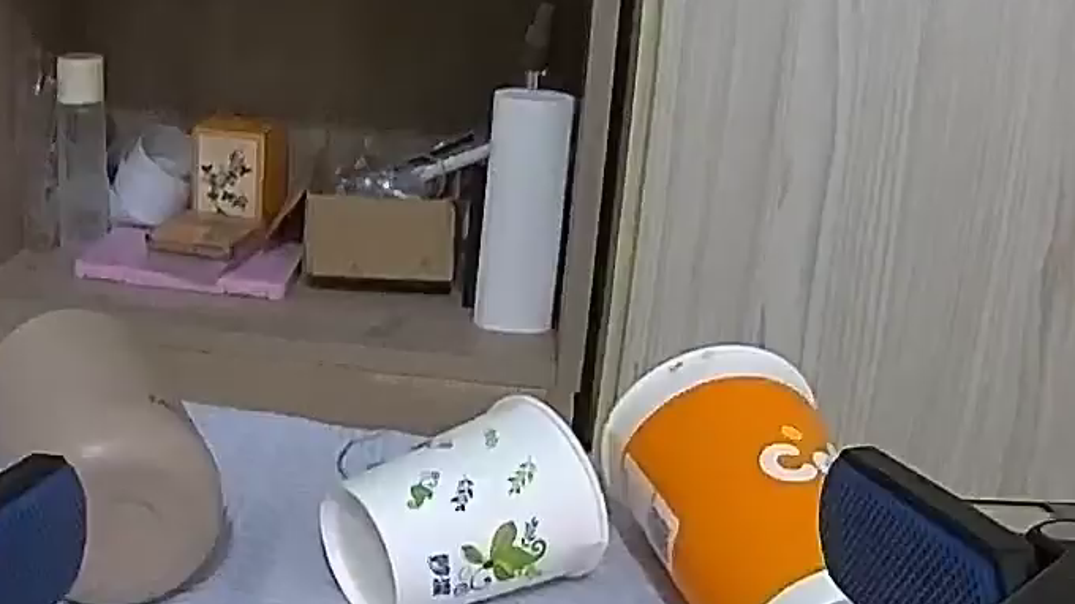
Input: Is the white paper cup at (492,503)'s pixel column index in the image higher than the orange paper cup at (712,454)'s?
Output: No.
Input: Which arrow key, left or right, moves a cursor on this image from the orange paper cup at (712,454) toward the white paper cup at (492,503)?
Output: Left.
